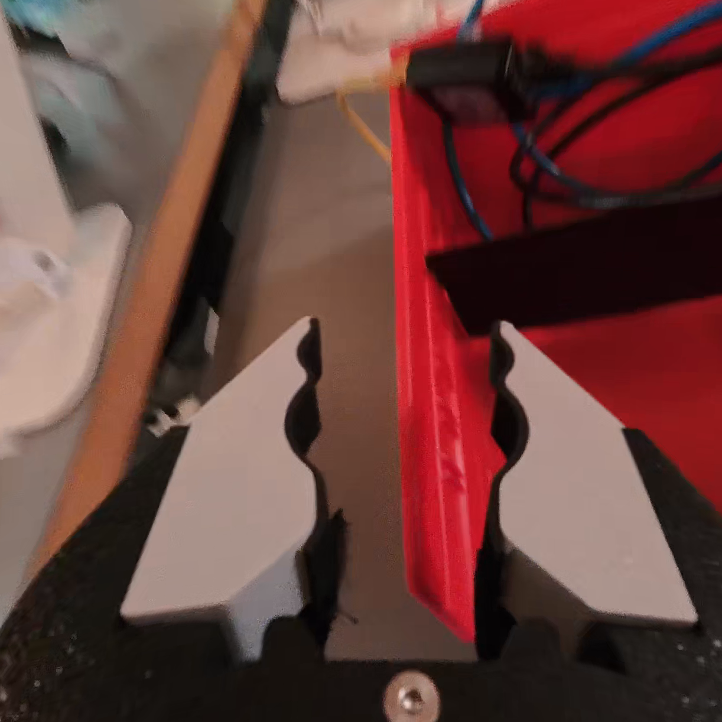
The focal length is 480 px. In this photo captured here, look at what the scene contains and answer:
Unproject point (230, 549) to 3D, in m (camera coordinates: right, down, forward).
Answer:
(-0.018, 0.027, 0.070)

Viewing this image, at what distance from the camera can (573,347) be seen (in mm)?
250

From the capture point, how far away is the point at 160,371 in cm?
38.2

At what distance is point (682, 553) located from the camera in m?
0.06

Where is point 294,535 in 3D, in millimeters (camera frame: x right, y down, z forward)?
(-9, 26, 71)

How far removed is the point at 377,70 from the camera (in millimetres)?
451

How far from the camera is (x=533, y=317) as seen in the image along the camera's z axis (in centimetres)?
24.9

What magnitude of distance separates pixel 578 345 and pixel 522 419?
0.601 feet

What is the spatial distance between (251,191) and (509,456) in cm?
40.3

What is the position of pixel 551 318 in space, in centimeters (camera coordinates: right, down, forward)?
(10.5, -2.2, 24.8)

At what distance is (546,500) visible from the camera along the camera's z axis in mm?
73

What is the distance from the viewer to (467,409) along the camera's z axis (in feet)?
0.79

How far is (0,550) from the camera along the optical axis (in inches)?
10.01

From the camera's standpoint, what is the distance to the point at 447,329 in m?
0.23
